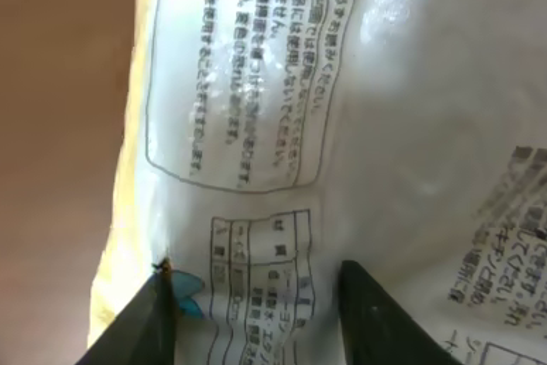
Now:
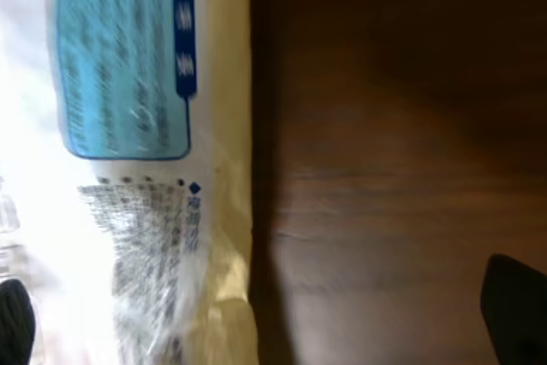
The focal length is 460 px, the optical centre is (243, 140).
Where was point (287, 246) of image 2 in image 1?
out of view
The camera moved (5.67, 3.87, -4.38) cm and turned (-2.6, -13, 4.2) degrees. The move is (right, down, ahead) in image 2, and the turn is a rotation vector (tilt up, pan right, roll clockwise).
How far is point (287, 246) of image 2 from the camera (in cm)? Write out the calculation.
Same point in image 1: out of view, so can't triangulate
Depth ~ 14.9 cm
